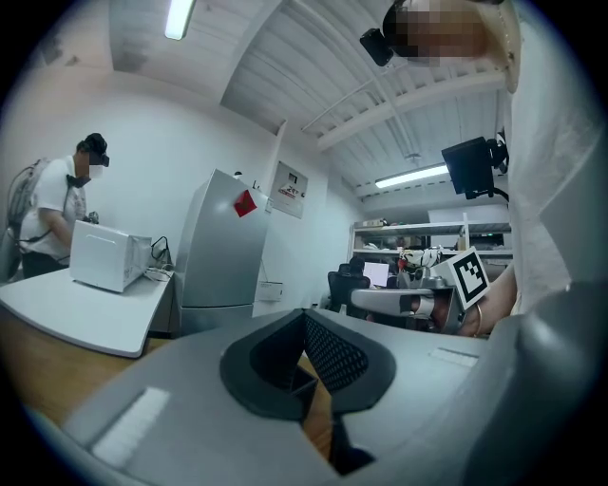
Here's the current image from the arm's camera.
distance from the surface at x=304, y=177 to the surface at x=299, y=188?
=> 19 cm
Which is the far one, the surface at x=363, y=225 or the surface at x=285, y=263?
=> the surface at x=363, y=225
quick q: the surface at x=304, y=177 farther from cam than the surface at x=350, y=224?
=> No.
I need to know if the surface at x=299, y=188 is closer than 100 cm to the camera.
=> No.
In terms of depth, which comes first from the camera: the surface at x=336, y=297 or the surface at x=332, y=159?
=> The surface at x=336, y=297 is nearer.
